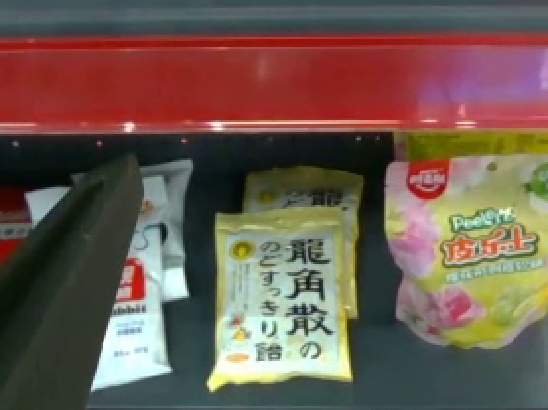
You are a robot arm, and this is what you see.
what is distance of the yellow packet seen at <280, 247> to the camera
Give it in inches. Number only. 26.4
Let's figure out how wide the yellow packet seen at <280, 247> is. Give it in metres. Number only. 0.125
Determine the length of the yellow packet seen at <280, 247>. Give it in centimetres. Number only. 17.7
